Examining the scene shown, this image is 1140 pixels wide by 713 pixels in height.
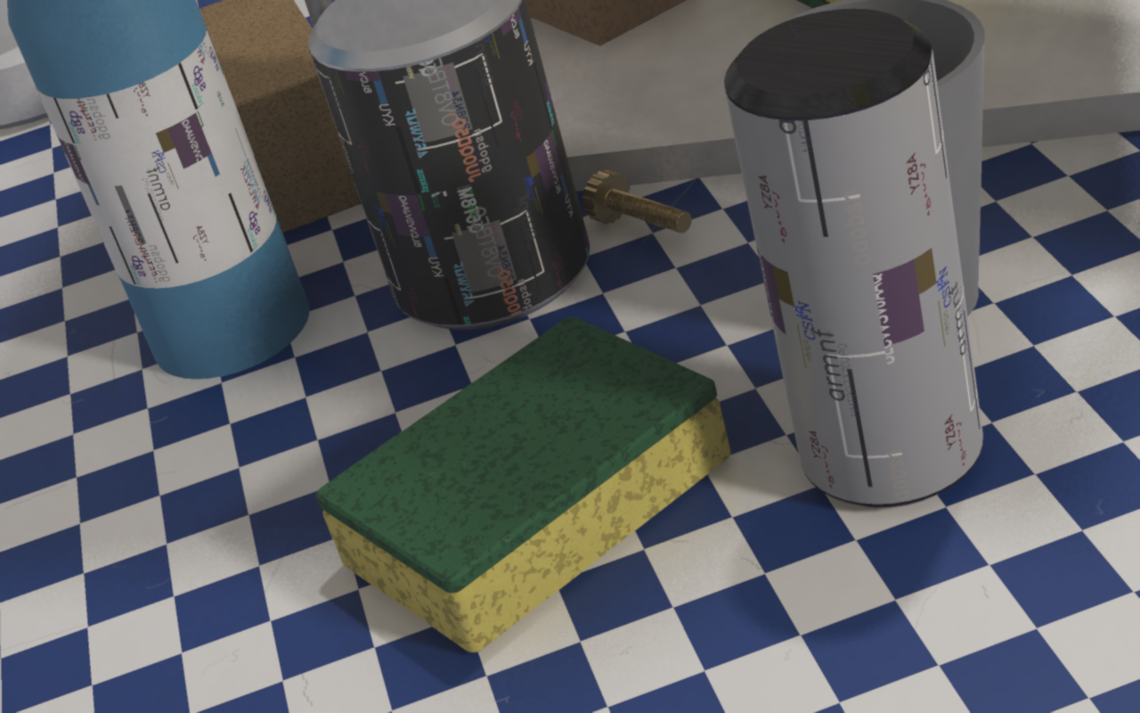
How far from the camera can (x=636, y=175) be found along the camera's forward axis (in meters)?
0.71

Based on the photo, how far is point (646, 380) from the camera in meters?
0.56

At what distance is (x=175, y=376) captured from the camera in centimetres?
67.5

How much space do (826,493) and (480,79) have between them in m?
0.18

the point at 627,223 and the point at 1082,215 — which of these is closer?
the point at 1082,215

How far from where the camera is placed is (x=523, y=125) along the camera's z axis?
2.032 feet

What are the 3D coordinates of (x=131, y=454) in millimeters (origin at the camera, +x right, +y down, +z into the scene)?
(-151, 34, 640)

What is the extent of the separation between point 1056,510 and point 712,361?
0.441ft

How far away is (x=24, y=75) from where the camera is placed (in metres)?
0.88

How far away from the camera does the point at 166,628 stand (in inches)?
22.04

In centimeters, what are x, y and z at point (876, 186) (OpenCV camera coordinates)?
(7.7, -4.2, 46.6)

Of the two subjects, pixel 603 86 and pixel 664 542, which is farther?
pixel 603 86

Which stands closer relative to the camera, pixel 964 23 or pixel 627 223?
pixel 964 23

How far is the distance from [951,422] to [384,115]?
0.21 metres

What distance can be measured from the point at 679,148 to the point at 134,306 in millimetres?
208

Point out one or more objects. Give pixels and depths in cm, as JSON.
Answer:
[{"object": "sponge", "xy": [524, 479], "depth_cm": 53.0}, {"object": "bolt", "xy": [618, 200], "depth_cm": 68.1}]

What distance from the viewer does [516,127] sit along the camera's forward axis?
2.025 ft

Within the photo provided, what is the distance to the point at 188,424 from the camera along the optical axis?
2.125 feet
